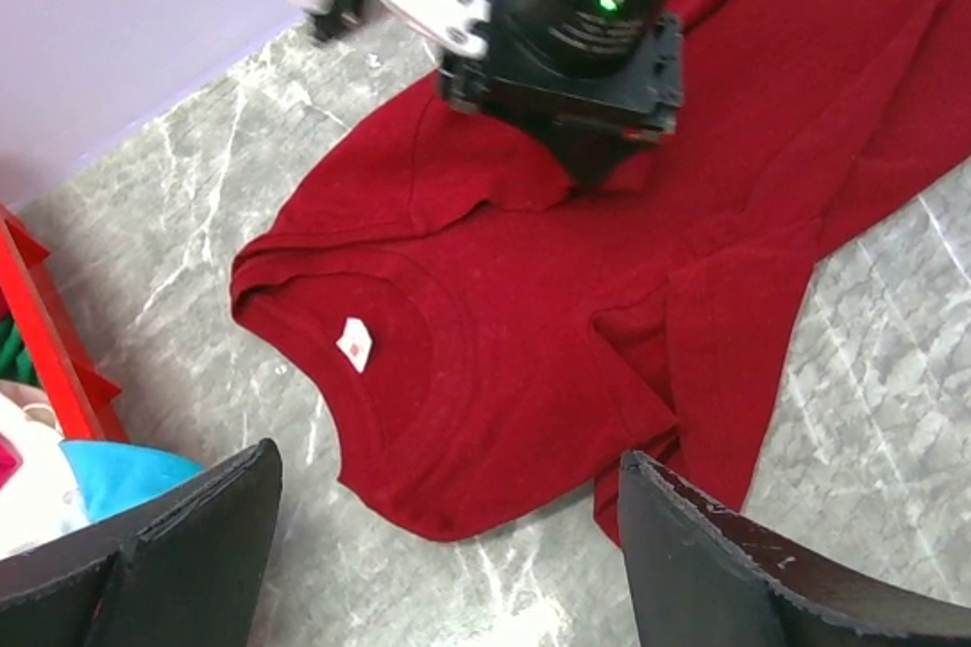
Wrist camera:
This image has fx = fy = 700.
Operator: Which side should the white label @ (356, 342) be moved toward, right or left in this photo, to come in line with the gripper?
(A) left (B) right
Robot: (B)
Operator: Is the Euclidean distance from the gripper fingertips to the red cloth @ (555, 333) at most 10 centimeters?
(A) Yes (B) No
Robot: (B)
